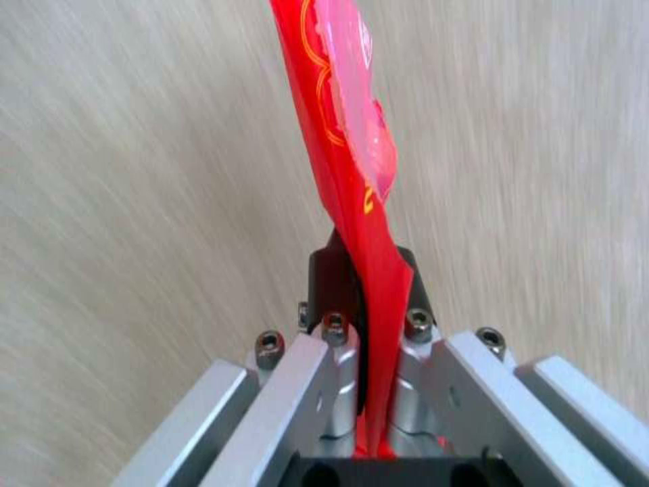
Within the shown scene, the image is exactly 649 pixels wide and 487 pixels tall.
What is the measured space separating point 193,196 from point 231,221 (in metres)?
0.03

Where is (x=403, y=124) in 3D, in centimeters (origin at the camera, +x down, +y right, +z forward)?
(-7.6, 6.7, 28.3)

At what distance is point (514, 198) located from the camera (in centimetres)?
29.6

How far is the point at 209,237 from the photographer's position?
25.6 cm

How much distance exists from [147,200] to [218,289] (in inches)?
3.08

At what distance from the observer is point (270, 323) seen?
24.8 cm

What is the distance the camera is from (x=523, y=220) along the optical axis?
29.5 centimetres

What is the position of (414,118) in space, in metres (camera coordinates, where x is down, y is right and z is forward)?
(-0.080, 0.077, 0.283)

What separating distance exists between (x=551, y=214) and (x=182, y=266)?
12.74 inches

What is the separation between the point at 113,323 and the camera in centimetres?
23.6

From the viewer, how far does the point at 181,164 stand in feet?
0.85

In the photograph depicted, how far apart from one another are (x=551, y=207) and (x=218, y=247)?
29.6cm

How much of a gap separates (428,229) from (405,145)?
0.06 metres

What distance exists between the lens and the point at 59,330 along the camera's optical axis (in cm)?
23.0

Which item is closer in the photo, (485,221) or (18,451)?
(18,451)

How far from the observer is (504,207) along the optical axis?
0.965ft

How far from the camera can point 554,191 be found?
0.30m

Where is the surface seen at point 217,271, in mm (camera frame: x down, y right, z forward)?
(17, -83, 252)

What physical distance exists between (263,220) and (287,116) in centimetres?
6.6
